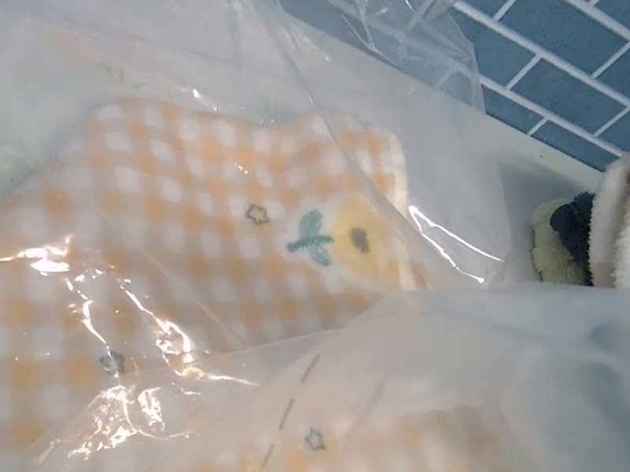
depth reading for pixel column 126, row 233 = 0.235 metres.
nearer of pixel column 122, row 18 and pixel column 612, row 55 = Pixel column 122, row 18.
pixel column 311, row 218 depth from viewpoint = 0.305 metres.
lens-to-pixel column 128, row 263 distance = 0.225 metres.
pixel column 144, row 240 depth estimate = 0.237 metres.
